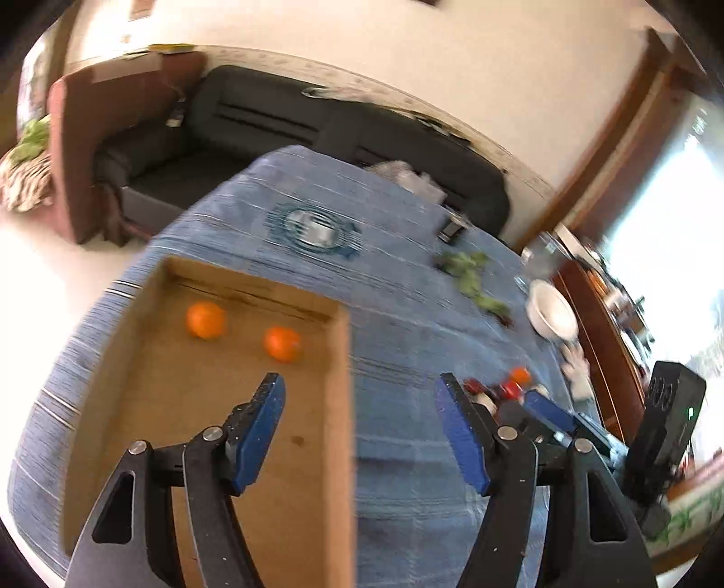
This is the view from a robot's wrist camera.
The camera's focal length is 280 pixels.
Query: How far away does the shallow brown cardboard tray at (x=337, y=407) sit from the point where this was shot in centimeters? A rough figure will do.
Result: 24 cm.
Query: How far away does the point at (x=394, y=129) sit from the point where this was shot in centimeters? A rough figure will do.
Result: 114 cm.
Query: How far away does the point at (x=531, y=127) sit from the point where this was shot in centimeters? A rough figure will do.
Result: 114 cm.
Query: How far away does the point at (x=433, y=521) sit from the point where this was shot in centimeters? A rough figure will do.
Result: 20 cm.
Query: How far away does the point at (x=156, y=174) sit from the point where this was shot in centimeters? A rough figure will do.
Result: 88 cm.
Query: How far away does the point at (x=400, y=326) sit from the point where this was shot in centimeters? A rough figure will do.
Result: 36 cm.
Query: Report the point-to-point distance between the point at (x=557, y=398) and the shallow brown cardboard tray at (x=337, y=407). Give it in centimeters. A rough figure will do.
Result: 43 cm.
